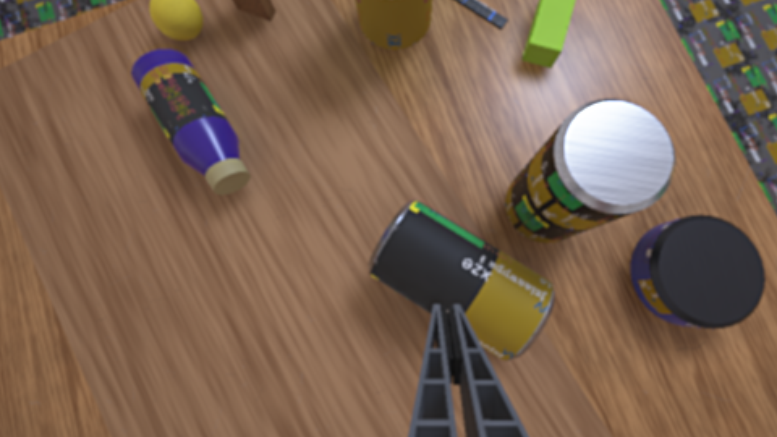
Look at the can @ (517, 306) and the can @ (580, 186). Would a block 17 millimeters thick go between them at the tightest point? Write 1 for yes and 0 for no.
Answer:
1
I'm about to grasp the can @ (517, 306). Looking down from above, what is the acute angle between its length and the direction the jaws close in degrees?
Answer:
approx. 32 deg
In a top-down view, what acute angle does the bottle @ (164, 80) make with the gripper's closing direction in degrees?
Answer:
approx. 56 deg
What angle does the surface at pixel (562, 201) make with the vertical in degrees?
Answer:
approx. 0 deg
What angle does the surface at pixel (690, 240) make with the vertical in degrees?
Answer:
approx. 90 deg
